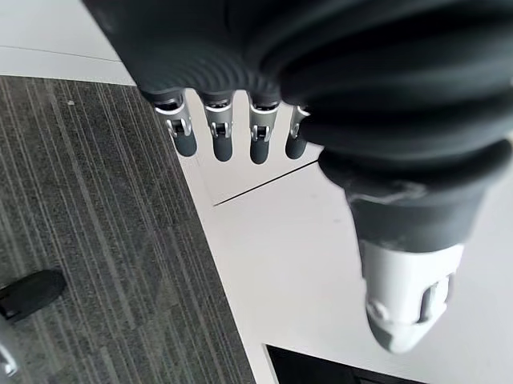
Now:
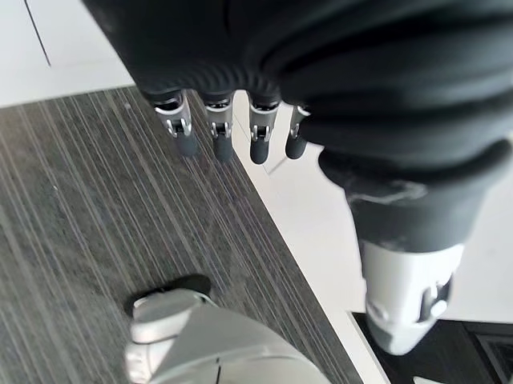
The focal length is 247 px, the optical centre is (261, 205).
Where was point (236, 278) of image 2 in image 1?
[161, 306]
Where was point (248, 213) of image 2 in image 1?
[186, 238]
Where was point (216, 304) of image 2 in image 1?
[133, 332]
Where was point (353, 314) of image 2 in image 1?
[267, 346]
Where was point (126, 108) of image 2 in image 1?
[67, 103]
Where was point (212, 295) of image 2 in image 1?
[132, 323]
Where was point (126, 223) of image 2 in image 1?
[42, 237]
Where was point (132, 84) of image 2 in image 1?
[80, 78]
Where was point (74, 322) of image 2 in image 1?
out of view
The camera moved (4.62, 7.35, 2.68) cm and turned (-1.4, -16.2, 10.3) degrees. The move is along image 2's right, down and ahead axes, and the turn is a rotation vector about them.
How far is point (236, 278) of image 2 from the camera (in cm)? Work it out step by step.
In image 1: (161, 306)
Lens distortion: small
With the camera's turn undone = (161, 306) rotated by (1.4, 16.2, -10.3) degrees = (253, 302)
Parallax in y = 302 - 278 = 24 px
Pixels from centre = 302 - 205 = 97 px
Depth = (focal length × move down - pixels from centre × move ahead) / parallax = (247 × 7.35 - 97 × 2.68) / 24 = (1815.45 - 259.96) / 24 = 1555.49 / 24 = 64.8 cm
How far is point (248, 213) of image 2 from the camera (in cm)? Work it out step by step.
In image 1: (186, 238)
Lens distortion: small
With the camera's turn undone = (186, 238) rotated by (1.4, 16.2, -10.3) degrees = (264, 237)
Parallax in y = 237 - 213 = 24 px
Pixels from centre = 237 - 205 = 32 px
Depth = (focal length × move down - pixels from centre × move ahead) / parallax = (247 × 7.35 - 32 × 2.68) / 24 = (1815.45 - 85.76) / 24 = 1729.69 / 24 = 72.1 cm
